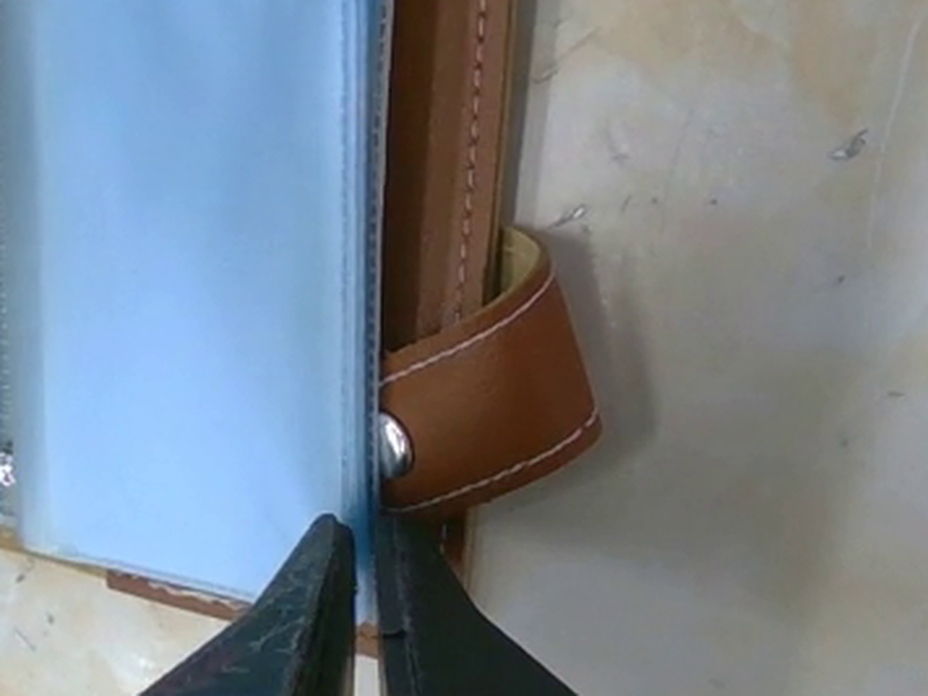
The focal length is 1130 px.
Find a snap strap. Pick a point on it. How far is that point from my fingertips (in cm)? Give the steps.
Where the fingertips would meet: pixel (369, 536), depth ≈ 14.9 cm
Snap strap: pixel (501, 387), depth ≈ 13.6 cm
Forward = object depth − fingertip depth = 13.6 − 14.9 = -1.3 cm
Right of the fingertips ≈ 1.6 cm
Down from the fingertips ≈ -2.0 cm
Straight-line distance = √(forward² + right² + down²) = √((-1.3)² + 1.6² + (-2.0)²) = 2.9 cm
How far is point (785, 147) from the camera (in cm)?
12.8
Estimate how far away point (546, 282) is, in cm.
13.5
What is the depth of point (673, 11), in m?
0.130
